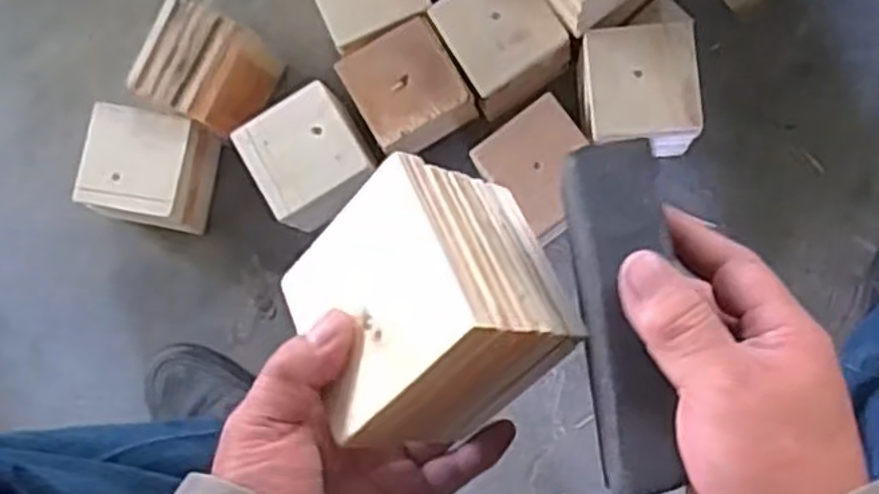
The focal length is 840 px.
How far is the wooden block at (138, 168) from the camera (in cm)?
77.8
